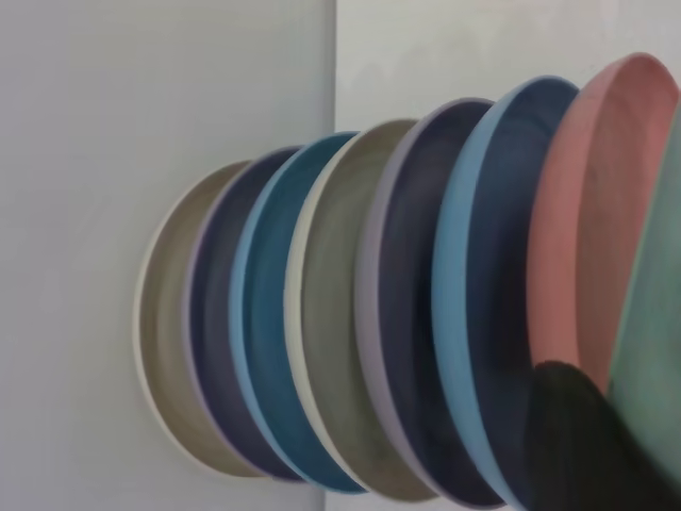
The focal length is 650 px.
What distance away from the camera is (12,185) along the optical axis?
0.39 metres

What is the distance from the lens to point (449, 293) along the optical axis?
0.23 m

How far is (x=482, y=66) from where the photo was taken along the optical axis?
1.467ft

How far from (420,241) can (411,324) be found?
3.4cm

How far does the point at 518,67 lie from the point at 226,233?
22.5cm

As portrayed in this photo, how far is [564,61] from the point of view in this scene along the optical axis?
412mm

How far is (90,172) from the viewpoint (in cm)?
41.6

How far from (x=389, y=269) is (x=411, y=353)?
0.03 meters

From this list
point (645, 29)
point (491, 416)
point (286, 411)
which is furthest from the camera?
point (645, 29)

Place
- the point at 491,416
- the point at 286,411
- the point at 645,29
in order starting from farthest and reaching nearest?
the point at 645,29 > the point at 286,411 > the point at 491,416

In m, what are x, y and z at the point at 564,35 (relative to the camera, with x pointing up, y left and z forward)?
(0.142, -0.135, 0.411)

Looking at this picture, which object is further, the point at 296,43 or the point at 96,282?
the point at 296,43

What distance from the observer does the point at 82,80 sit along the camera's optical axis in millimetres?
418

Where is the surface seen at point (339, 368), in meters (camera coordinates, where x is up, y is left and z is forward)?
(-0.046, 0.003, 0.286)

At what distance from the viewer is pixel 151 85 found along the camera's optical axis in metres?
0.45

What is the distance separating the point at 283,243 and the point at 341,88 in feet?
0.79

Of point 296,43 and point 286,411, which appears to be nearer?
point 286,411

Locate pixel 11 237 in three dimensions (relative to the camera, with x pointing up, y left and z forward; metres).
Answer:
(0.015, 0.198, 0.388)

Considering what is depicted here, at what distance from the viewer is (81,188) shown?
41.2 centimetres

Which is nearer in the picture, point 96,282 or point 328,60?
point 96,282

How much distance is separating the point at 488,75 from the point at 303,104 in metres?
0.15

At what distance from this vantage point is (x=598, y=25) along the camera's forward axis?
39.8cm

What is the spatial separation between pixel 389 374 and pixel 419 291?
3.6cm
